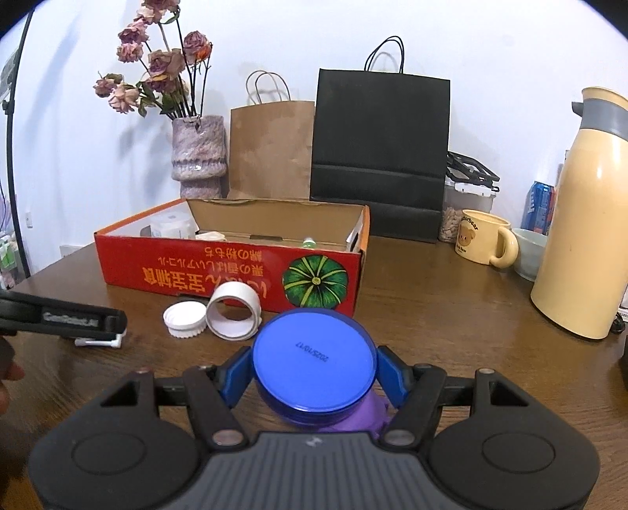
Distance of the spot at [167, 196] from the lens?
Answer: 29.7in
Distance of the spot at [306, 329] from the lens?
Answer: 5.8in
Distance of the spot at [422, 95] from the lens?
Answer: 17.0in
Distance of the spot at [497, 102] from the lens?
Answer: 18.8in
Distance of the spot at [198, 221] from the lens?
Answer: 20.1in
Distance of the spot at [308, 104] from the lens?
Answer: 21.2in
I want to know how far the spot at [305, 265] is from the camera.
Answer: 10.1in
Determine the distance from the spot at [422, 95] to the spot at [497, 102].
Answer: 9.3in
